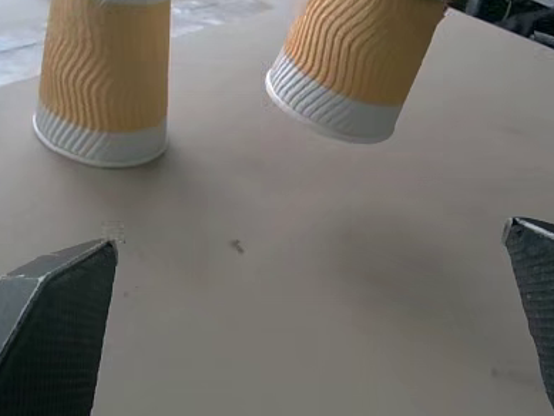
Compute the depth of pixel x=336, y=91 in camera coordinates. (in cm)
25.7cm, roughly.
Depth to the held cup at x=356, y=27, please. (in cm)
Approximately 24.4cm.
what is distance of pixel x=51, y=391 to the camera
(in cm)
Close to 7.2cm.
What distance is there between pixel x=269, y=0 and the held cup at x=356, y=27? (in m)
The distance is about 0.355m.
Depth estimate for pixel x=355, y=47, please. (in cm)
Roughly 24.7cm from the viewpoint.
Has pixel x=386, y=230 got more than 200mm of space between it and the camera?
Yes
